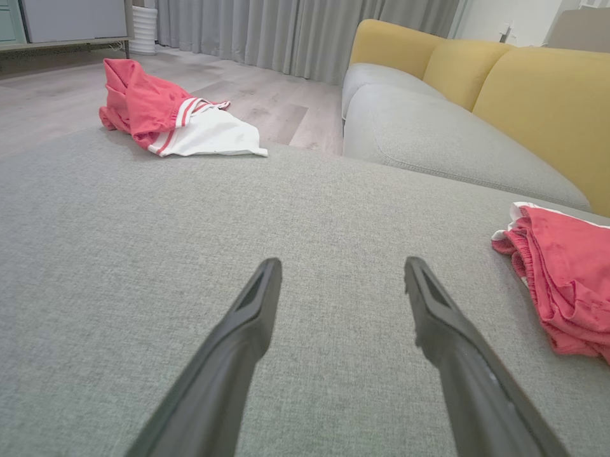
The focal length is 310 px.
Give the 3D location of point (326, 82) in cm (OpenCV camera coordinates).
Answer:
(25.3, -163.9, 353.0)

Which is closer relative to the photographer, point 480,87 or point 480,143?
point 480,143

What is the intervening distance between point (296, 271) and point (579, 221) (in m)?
0.258

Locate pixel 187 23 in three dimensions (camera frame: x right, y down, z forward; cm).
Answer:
(-121.0, -213.9, 341.1)

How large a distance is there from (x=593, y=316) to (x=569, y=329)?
0.019 metres

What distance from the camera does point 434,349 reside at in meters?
0.077

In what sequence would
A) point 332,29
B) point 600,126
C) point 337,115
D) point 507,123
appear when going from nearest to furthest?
point 600,126
point 507,123
point 337,115
point 332,29

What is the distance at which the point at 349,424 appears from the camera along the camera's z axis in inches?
6.08

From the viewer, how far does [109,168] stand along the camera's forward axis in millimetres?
325

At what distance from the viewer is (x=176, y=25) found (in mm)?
3432

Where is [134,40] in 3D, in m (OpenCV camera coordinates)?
(-1.407, -1.563, 2.750)

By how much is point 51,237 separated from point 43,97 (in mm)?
1819

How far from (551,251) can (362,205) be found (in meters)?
0.170

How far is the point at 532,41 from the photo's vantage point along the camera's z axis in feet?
5.257

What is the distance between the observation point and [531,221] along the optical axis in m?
0.244

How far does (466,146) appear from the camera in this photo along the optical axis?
0.719 m

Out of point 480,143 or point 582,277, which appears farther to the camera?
point 480,143

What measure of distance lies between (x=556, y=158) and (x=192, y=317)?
3.556 ft

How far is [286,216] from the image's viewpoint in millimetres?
286

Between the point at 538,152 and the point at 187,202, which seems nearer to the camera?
the point at 187,202

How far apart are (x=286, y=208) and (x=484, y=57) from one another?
1.759 metres

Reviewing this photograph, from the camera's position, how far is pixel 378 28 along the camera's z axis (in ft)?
8.163

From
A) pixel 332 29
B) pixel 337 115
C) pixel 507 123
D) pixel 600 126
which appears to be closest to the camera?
pixel 600 126
